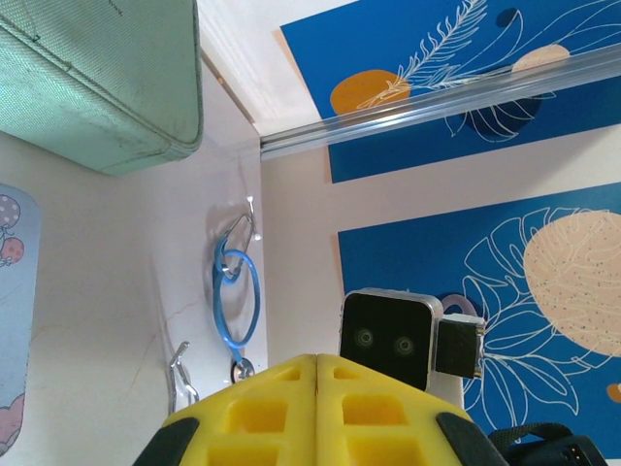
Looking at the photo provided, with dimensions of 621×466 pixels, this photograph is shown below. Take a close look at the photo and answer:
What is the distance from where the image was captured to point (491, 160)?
740 millimetres

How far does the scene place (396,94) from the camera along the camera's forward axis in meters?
0.780

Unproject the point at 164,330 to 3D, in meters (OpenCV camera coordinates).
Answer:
(-0.154, 0.103, 0.400)

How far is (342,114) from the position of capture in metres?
0.821

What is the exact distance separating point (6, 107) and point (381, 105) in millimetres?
689

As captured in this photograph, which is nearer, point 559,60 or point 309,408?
point 309,408

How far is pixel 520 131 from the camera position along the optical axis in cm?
74.2

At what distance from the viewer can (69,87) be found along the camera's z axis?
0.757ft

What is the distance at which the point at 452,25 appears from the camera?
0.636 meters

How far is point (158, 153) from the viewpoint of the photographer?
32.1 centimetres

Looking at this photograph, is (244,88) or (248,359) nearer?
(248,359)

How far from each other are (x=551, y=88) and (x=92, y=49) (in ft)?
2.640

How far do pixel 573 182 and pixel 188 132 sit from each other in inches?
26.70

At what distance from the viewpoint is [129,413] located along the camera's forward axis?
13.16 inches

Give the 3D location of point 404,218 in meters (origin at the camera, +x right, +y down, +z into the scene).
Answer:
(0.183, -0.027, 0.750)

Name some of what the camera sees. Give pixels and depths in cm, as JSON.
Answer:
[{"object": "green case", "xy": [107, 78], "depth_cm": 25.8}, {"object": "blue-handled scissors", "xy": [238, 291], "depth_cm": 58.1}]

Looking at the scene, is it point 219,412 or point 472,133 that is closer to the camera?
point 219,412

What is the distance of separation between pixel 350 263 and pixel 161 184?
1.349 ft
